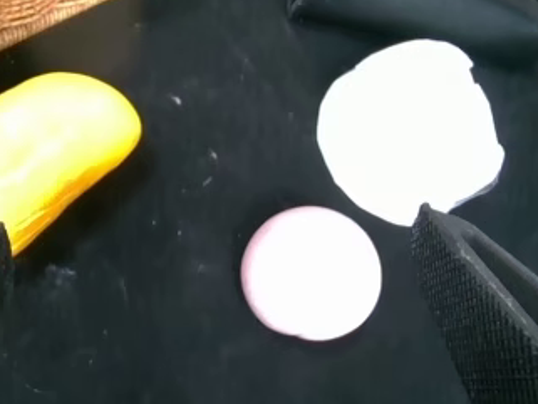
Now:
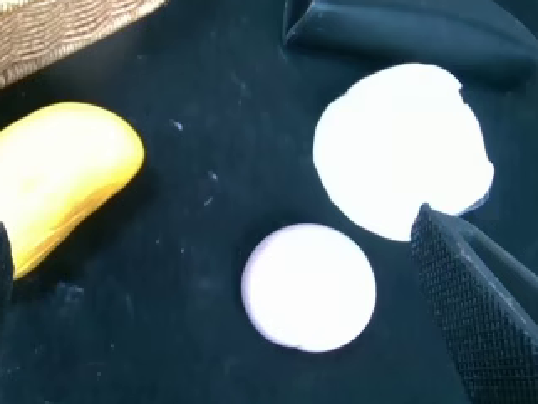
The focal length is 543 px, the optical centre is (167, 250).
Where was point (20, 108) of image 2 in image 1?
[9, 77]
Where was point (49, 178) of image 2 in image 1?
[40, 154]
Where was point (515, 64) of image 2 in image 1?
[528, 43]
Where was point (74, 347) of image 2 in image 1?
[65, 333]
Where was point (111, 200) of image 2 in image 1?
[105, 178]
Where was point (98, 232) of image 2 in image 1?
[91, 212]
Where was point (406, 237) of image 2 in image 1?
[410, 222]
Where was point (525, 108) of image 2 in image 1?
[534, 89]
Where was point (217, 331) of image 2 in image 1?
[214, 317]
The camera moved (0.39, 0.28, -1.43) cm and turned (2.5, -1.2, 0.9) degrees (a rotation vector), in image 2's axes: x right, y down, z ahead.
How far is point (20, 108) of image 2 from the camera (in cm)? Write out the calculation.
In image 1: (9, 77)
Lens distortion: small
Corrected for the turn = (9, 77) rotated by (-2.5, 1.2, -0.9) degrees = (21, 106)
Shift in y = 106 - 108 = -2 px, too small to triangulate
Depth ~ 29.9 cm
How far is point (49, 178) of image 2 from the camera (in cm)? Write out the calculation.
In image 1: (40, 154)
Lens distortion: small
Corrected for the turn = (40, 154) rotated by (-2.5, 1.2, -0.9) degrees = (51, 181)
Shift in y = 181 - 178 = 3 px, too small to triangulate
Depth ~ 24.4 cm
